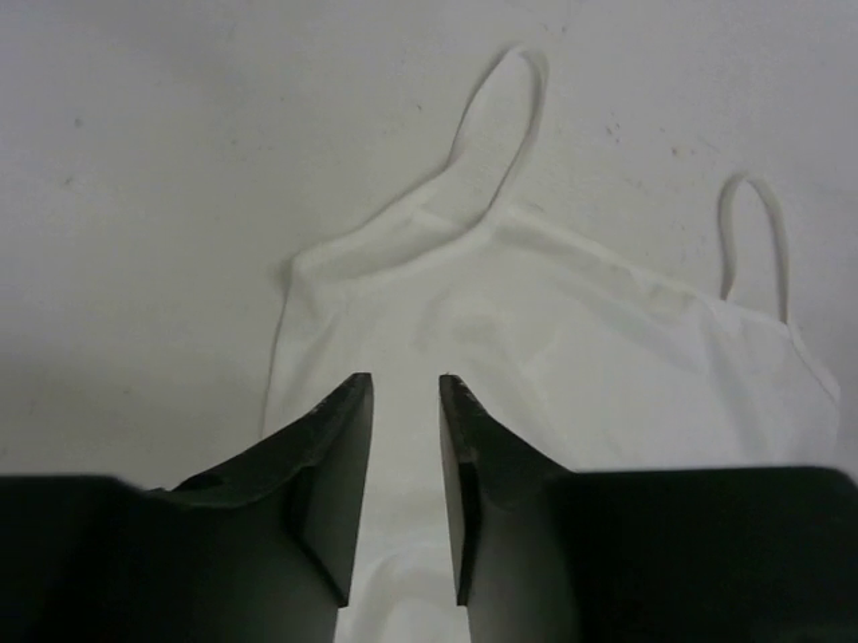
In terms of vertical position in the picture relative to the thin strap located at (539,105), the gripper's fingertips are further down.
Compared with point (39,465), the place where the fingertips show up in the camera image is higher.
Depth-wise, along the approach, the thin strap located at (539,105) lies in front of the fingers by 17.8 cm.
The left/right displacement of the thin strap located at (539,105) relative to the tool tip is 6.7 cm right.
